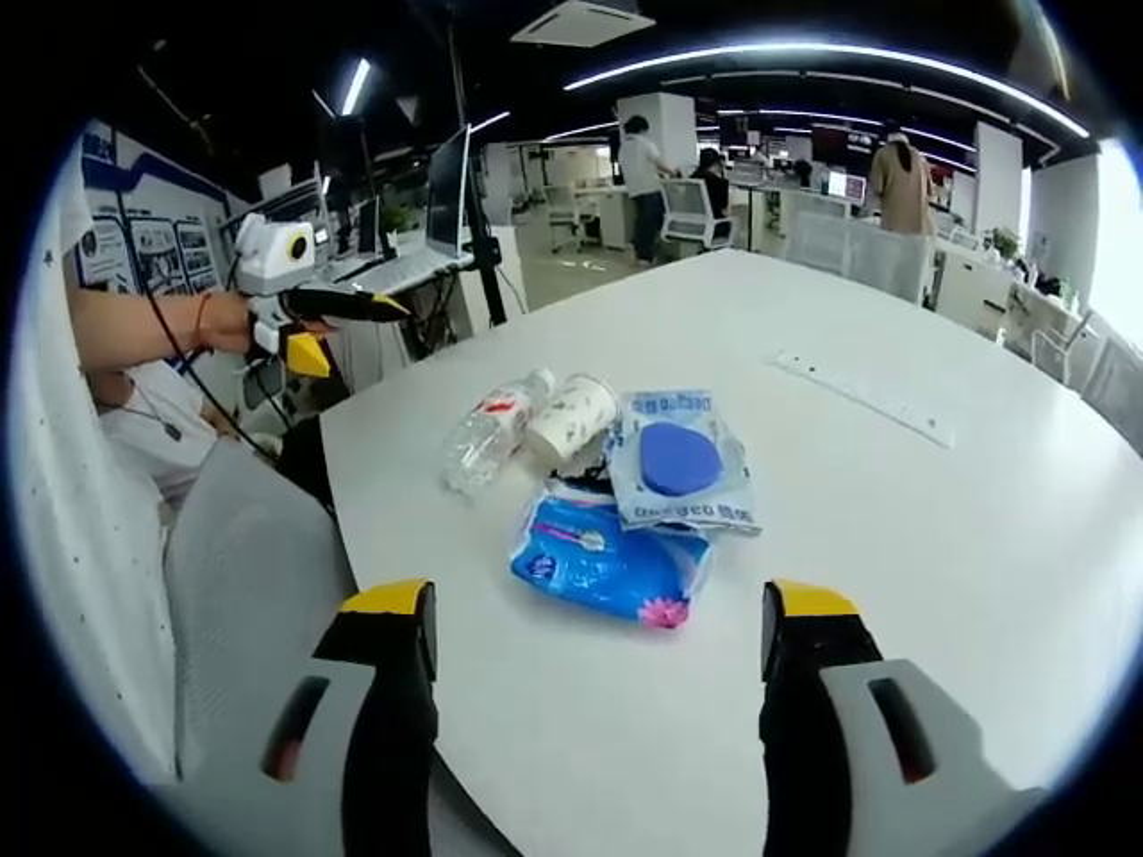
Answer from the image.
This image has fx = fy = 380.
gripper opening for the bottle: 5.9 cm
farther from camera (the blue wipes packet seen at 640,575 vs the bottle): the bottle
